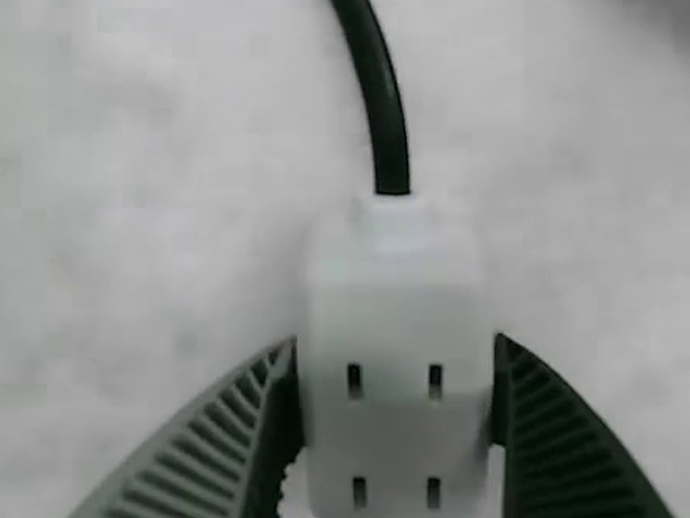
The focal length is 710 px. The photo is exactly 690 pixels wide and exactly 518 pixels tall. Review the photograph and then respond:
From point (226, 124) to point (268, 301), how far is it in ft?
0.099

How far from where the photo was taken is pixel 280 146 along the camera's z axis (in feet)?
0.320

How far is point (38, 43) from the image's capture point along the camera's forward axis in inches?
3.53

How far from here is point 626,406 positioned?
0.124m

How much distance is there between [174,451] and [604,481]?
5.6 cm

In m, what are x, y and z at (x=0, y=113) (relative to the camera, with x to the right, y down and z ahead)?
(-0.046, -0.019, 0.095)

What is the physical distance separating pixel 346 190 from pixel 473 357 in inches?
1.22

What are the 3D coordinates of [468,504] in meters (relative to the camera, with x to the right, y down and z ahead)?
(0.019, 0.038, 0.113)

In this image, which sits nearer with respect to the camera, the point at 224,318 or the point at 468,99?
the point at 468,99

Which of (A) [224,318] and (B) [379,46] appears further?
(A) [224,318]

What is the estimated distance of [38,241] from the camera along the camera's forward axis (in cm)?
10.6

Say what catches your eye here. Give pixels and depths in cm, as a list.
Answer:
- white outlet socket (388, 282): 10.3 cm

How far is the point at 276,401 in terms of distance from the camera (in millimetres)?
109

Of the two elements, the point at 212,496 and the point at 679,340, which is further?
the point at 679,340

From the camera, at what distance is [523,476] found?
0.094m

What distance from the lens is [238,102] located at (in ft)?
0.308

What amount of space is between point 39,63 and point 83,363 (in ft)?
0.167

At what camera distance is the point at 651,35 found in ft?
0.291
